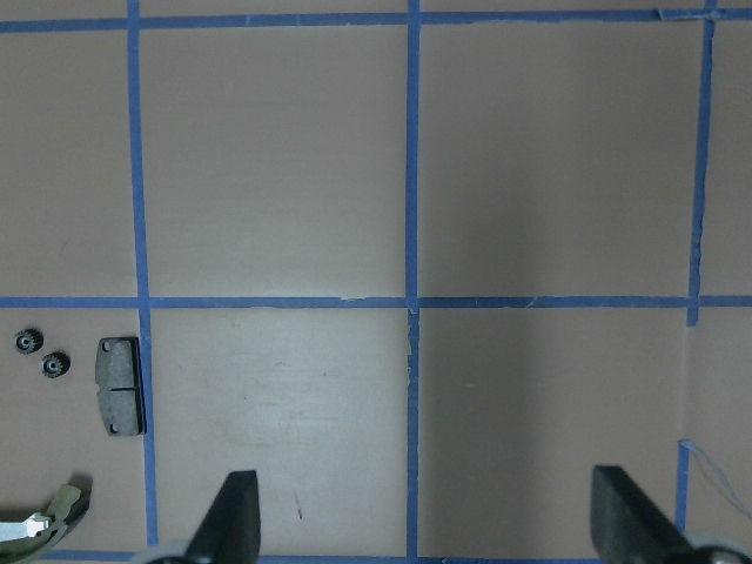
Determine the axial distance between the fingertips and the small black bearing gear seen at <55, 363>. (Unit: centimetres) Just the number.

31.7

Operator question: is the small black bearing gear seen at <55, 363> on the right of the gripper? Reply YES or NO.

NO

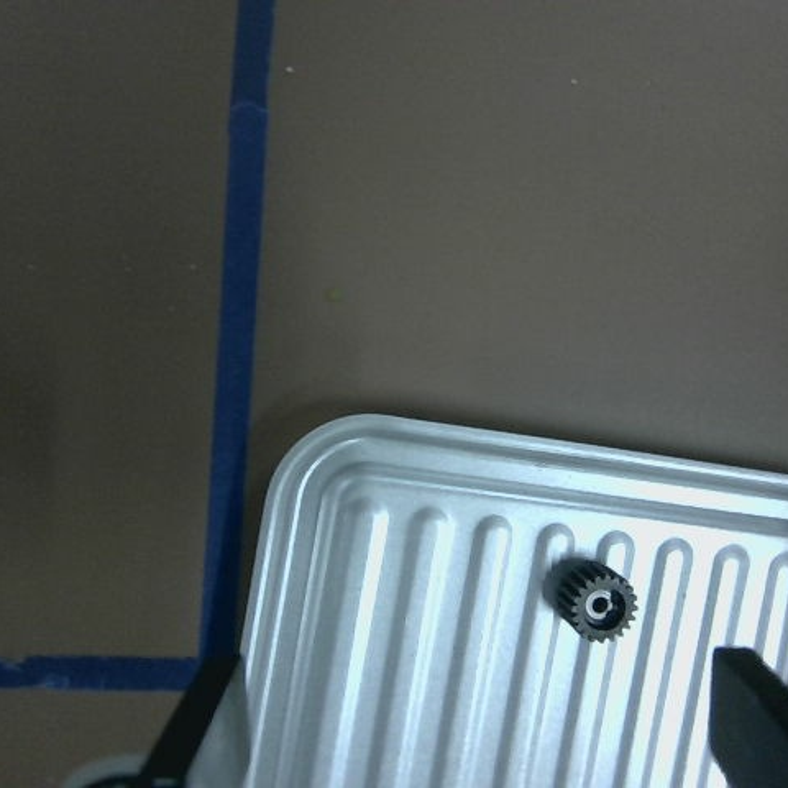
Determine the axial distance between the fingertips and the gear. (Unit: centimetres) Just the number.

6.8

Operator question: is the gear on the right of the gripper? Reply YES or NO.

YES

